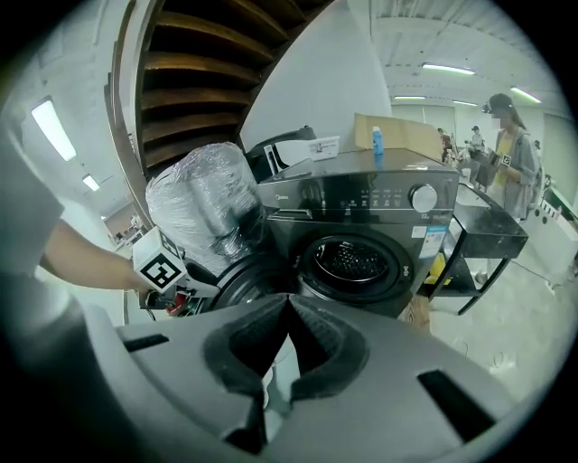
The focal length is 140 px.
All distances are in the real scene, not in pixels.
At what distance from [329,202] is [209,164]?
0.545 meters

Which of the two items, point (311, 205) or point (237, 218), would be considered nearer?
point (311, 205)

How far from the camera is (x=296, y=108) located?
114.2cm

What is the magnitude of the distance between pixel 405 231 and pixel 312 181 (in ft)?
0.930

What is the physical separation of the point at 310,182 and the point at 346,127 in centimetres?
128.9

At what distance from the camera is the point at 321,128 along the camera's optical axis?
121.0 centimetres

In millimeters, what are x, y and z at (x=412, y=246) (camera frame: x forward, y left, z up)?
(299, -346, -45)

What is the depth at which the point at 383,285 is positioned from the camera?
1.509 feet

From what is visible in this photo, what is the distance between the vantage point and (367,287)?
0.558 metres

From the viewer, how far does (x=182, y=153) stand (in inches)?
42.69

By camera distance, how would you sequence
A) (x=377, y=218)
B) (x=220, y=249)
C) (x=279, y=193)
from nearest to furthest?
1. (x=377, y=218)
2. (x=279, y=193)
3. (x=220, y=249)

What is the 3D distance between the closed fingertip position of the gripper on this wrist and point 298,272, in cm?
54.4

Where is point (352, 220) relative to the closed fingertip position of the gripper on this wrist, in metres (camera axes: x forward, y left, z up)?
(0.242, -0.183, 0.080)

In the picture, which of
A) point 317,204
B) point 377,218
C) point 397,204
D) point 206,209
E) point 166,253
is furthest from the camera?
point 206,209

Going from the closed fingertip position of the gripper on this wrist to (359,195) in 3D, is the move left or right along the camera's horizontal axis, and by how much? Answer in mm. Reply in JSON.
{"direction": "right", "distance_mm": 183}

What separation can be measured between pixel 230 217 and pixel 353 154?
67.8 cm

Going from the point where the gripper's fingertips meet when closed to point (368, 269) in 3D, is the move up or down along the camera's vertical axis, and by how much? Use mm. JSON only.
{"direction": "down", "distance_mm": 140}

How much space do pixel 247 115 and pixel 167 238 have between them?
1.847 metres

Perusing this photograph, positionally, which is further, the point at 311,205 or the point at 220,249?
the point at 220,249

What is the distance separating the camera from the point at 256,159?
1.125m

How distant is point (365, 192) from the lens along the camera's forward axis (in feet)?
0.963

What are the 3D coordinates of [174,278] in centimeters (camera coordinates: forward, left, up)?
(18.5, 19.2, -8.3)

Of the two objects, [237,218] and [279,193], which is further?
[237,218]

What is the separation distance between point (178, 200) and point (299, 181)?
533 mm

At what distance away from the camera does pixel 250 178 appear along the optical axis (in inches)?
30.43

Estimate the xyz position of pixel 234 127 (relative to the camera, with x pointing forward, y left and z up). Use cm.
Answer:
(142.8, 68.0, 131.6)

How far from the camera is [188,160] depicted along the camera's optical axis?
46.5cm
